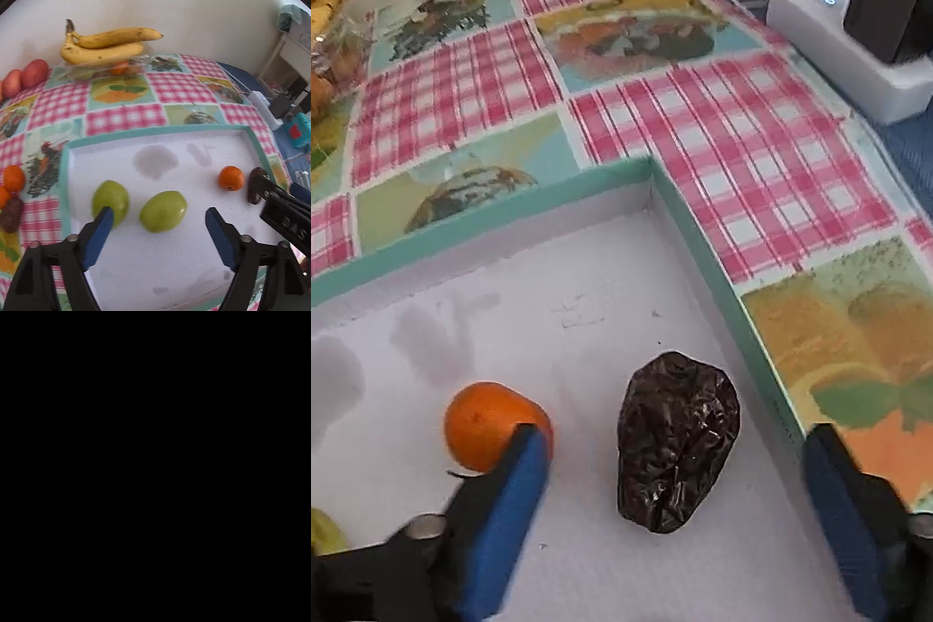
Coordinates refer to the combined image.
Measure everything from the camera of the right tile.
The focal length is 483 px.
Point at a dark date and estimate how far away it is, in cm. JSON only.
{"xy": [678, 452], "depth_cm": 13.6}
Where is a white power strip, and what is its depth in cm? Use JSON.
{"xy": [855, 60], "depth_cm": 22.5}
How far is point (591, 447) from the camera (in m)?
0.16
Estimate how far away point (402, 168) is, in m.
0.21
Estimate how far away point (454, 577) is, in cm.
6.1
